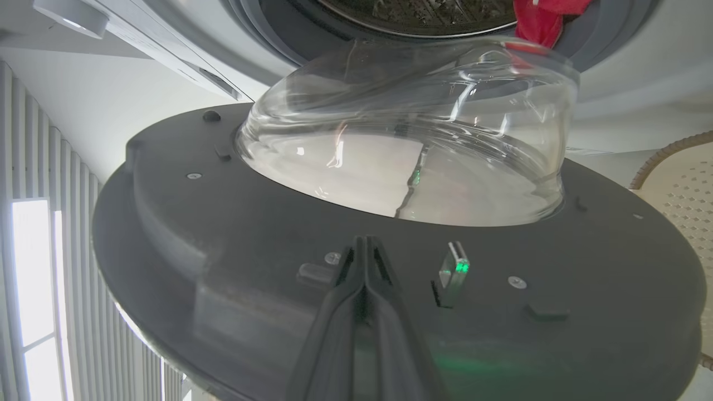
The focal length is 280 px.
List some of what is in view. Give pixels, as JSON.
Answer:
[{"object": "smooth clear glass bowl window", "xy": [406, 140]}, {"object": "washing machine door", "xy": [223, 250]}]

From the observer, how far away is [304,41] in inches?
12.39
